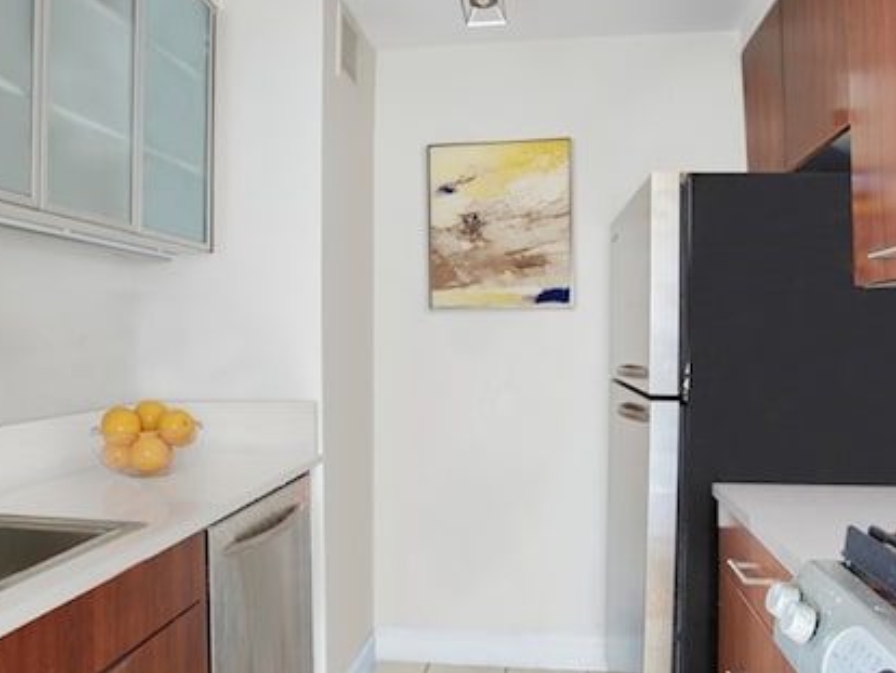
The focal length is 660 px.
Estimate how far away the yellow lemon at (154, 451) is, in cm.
177.1
